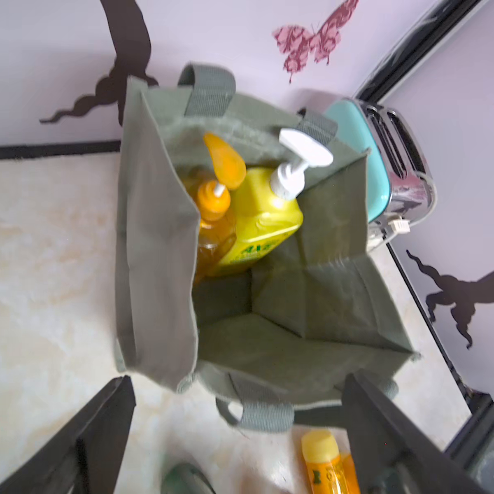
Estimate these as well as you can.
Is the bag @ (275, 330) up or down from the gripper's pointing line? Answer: down
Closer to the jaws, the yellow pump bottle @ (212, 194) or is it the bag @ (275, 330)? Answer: yellow pump bottle
